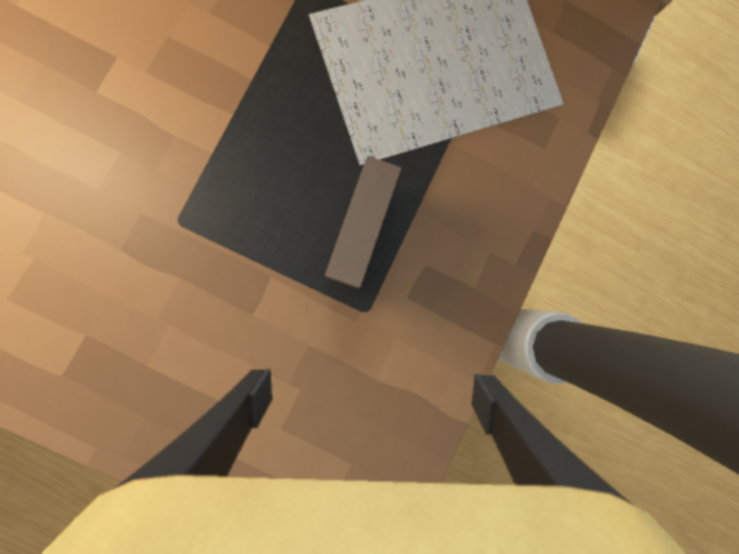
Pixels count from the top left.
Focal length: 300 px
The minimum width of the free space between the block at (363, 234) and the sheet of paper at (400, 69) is 2.1cm.
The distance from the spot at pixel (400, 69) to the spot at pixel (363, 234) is 25.3cm.
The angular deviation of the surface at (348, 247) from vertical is 90°.
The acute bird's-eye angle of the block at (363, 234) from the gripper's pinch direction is 72°.
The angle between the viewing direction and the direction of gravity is 5°.
